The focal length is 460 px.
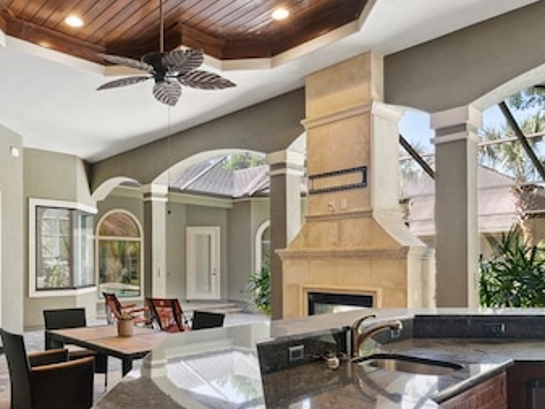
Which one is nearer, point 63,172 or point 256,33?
point 256,33

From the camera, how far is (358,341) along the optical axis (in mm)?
2242

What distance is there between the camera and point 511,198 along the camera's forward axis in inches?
322

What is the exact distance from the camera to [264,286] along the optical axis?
25.3 feet

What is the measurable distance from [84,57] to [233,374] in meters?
4.39

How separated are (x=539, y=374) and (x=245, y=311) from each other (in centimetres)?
947

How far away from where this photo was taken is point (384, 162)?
16.1 ft

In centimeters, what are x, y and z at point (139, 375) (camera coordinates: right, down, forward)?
(-39, 50, 127)

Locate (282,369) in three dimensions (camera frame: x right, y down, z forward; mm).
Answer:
(36, 736, 2026)

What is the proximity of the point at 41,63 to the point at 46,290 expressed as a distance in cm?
467

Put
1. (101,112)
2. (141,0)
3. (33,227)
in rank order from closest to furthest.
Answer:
(141,0)
(101,112)
(33,227)

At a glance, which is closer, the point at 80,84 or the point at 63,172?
the point at 80,84

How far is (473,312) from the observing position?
10.00 ft

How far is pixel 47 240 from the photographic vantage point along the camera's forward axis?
785cm

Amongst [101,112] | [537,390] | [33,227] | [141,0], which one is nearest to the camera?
[537,390]

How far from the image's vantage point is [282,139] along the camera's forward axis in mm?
5968

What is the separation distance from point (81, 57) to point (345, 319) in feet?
12.7

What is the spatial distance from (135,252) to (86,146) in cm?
403

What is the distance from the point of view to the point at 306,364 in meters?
2.14

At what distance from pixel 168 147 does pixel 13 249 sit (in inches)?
115

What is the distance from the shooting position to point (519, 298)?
14.5 ft

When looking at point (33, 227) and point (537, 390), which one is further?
point (33, 227)

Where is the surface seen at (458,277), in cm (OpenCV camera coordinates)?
(160, 67, 435)
